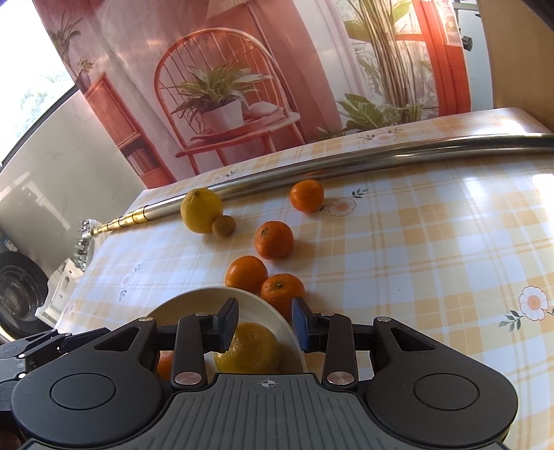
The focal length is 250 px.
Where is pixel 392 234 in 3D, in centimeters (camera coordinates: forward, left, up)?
(21.8, -11.7, 0.6)

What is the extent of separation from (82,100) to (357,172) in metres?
1.297

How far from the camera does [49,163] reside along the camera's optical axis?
3.072 feet

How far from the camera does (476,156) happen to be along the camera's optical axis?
8.75 inches

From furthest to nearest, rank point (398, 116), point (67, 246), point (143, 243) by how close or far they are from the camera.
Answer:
point (67, 246), point (398, 116), point (143, 243)

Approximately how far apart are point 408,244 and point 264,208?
0.186 metres

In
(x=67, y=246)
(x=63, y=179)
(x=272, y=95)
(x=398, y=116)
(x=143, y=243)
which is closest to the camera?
(x=143, y=243)

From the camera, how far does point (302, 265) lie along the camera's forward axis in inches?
9.52

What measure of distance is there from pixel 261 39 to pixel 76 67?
0.746 m

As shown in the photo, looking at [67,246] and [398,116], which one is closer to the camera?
[398,116]

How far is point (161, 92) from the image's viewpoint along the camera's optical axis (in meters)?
0.687

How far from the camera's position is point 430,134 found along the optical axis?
29.9 centimetres

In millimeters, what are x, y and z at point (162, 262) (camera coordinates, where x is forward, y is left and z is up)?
(346, 144, -29)

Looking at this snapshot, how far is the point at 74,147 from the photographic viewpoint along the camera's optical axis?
0.976 metres

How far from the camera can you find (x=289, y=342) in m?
0.164

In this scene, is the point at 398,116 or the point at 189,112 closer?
the point at 398,116

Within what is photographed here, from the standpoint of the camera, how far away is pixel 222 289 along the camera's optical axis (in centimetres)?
22.1

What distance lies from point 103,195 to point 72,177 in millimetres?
210

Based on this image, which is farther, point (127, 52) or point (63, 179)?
point (63, 179)

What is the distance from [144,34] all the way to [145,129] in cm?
36.4

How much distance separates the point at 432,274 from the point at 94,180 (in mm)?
1430

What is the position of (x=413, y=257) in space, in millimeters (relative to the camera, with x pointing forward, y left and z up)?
(193, -125, -13)

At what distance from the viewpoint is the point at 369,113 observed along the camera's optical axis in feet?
1.954
